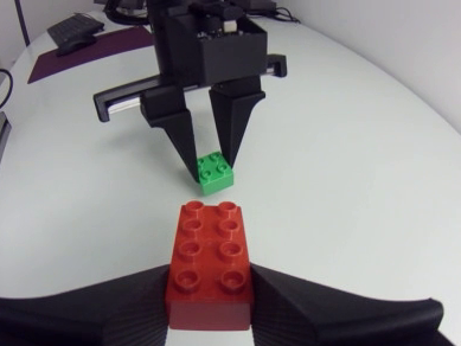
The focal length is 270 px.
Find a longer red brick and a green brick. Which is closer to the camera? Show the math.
Longer red brick: at (209, 263), depth ≈ 10.9 cm
Green brick: at (215, 174), depth ≈ 24.4 cm
Depths: 10.9 < 24.4
Answer: longer red brick
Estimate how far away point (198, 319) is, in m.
0.099
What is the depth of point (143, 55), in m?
0.539
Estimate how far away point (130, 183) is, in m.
0.294
